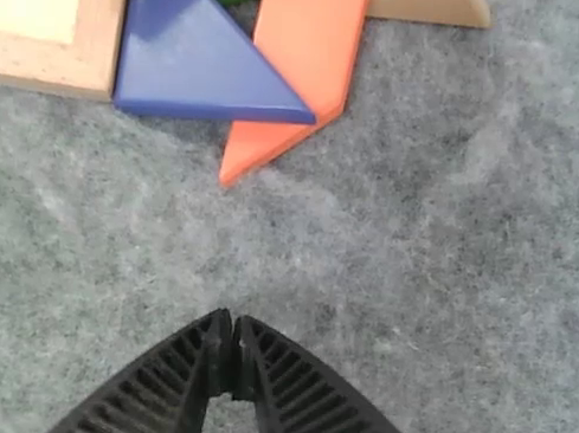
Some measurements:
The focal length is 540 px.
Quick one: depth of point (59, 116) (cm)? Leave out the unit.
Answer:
12.5
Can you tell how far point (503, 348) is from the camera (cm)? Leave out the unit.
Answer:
14.4
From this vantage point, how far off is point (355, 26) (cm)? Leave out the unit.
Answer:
13.3
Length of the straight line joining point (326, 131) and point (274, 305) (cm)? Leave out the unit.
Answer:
4.6
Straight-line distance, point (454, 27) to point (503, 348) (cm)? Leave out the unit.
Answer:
8.6
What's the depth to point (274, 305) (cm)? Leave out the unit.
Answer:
13.3
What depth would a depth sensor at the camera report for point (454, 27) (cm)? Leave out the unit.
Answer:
14.8
